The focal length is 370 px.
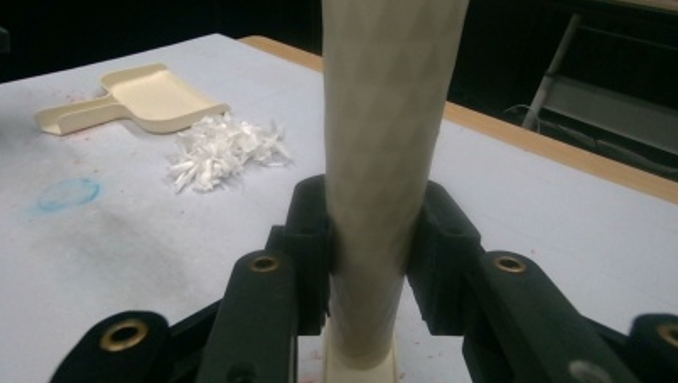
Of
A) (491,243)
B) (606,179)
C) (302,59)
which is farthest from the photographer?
(302,59)

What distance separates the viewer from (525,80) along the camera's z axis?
162.9 centimetres

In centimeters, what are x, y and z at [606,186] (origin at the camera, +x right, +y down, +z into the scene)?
(28.9, -0.5, 39.6)

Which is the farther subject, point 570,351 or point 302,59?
point 302,59

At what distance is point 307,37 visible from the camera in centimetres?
166.2

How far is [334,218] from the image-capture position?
86mm

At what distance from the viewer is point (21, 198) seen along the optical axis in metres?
0.32

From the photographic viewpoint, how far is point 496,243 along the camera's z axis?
31.7cm

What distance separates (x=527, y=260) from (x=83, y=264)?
12.13 inches

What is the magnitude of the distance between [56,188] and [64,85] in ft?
0.81

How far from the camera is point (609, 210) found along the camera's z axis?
363 millimetres

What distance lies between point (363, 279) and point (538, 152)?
1.503 feet

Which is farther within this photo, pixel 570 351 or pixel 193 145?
pixel 193 145

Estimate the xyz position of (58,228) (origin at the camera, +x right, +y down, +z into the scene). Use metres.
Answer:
(-0.231, 0.031, 0.298)

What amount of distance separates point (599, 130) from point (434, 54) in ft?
6.02

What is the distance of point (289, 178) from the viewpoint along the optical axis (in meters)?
0.37

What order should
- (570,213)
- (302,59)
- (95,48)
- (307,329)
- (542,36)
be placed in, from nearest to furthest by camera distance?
(307,329) < (570,213) < (302,59) < (95,48) < (542,36)

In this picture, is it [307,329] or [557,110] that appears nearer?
[307,329]

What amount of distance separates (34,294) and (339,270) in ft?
0.88

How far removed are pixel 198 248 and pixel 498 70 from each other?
1795 millimetres

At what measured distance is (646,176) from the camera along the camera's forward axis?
44.6 cm

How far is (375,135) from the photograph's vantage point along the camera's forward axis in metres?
0.07

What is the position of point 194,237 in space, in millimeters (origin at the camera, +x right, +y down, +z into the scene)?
(-119, 38, 301)
